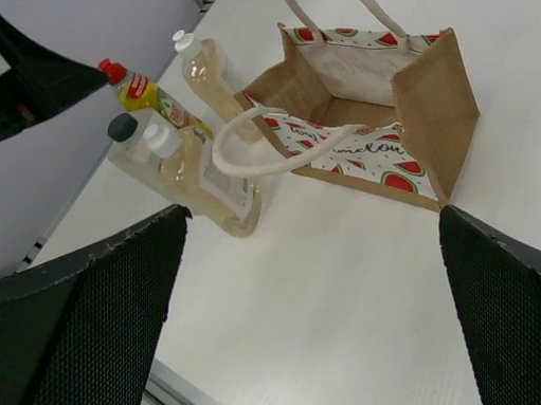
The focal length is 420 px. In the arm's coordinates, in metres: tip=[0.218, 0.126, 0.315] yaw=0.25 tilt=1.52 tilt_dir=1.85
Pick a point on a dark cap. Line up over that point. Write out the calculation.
Dark cap: pixel (122, 129)
Going straight down, the gripper lands at: (448, 363)
Gap right in the image ≈ -0.302 m
Gap up in the image ≈ 0.239 m
Image right, in the arm's axes = (cos(yaw), sin(yaw)) = (cos(0.25), sin(0.25)) = (0.969, 0.247)
Image up, in the arm's axes = (-sin(yaw), cos(yaw)) = (-0.247, 0.969)
Move = gap right · image right + gap up · image up = -0.302 · (0.969, 0.247) + 0.239 · (-0.247, 0.969) = (-0.352, 0.157) m
Goal = tip + move = (0.218, 0.126) + (-0.352, 0.157) = (-0.134, 0.283) m
Distance to move = √((-0.352)² + 0.157²) = 0.385 m
Lined up before the move (within 0.02 m)? 0.385 ≥ 0.02, so no
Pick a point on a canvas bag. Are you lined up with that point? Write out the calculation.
Canvas bag: pixel (368, 111)
Going straight down, the gripper lands at: (448, 363)
Gap right in the image ≈ -0.048 m
Gap up in the image ≈ 0.314 m
Image right, in the arm's axes = (cos(yaw), sin(yaw)) = (cos(0.25), sin(0.25)) = (0.969, 0.247)
Image up, in the arm's axes = (-sin(yaw), cos(yaw)) = (-0.247, 0.969)
Move = gap right · image right + gap up · image up = -0.048 · (0.969, 0.247) + 0.314 · (-0.247, 0.969) = (-0.124, 0.292) m
Goal = tip + move = (0.218, 0.126) + (-0.124, 0.292) = (0.094, 0.418) m
Distance to move = √((-0.124)² + 0.292²) = 0.317 m
Lined up (within 0.02 m)? 0.317 ≥ 0.02, so no
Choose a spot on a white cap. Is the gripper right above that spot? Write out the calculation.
White cap: pixel (162, 140)
Going straight down, the gripper lands at: (448, 363)
Gap right in the image ≈ -0.235 m
Gap up in the image ≈ 0.206 m
Image right, in the arm's axes = (cos(yaw), sin(yaw)) = (cos(0.25), sin(0.25)) = (0.969, 0.247)
Image up, in the arm's axes = (-sin(yaw), cos(yaw)) = (-0.247, 0.969)
Move = gap right · image right + gap up · image up = -0.235 · (0.969, 0.247) + 0.206 · (-0.247, 0.969) = (-0.279, 0.142) m
Goal = tip + move = (0.218, 0.126) + (-0.279, 0.142) = (-0.061, 0.268) m
Distance to move = √((-0.279)² + 0.142²) = 0.313 m
Lined up (within 0.02 m)? 0.313 ≥ 0.02, so no
